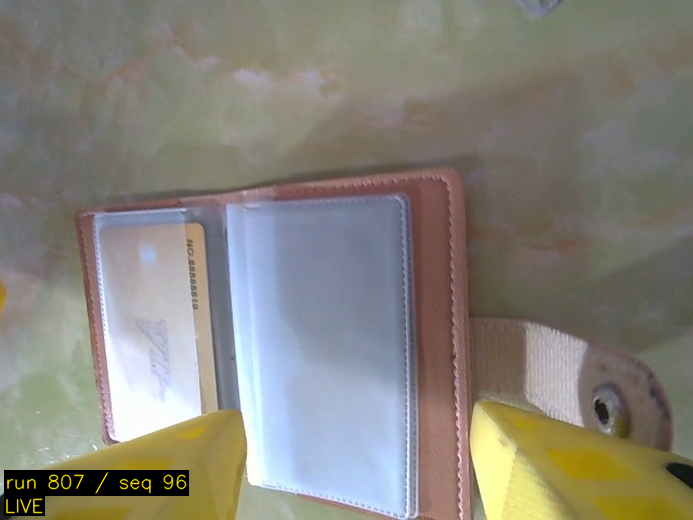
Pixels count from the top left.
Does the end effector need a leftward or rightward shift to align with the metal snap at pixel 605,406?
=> Right.
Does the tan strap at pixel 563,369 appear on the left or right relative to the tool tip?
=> Right.
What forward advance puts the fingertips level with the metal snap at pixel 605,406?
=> 0.012 meters.
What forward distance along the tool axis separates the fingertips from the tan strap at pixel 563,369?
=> 0.019 meters.
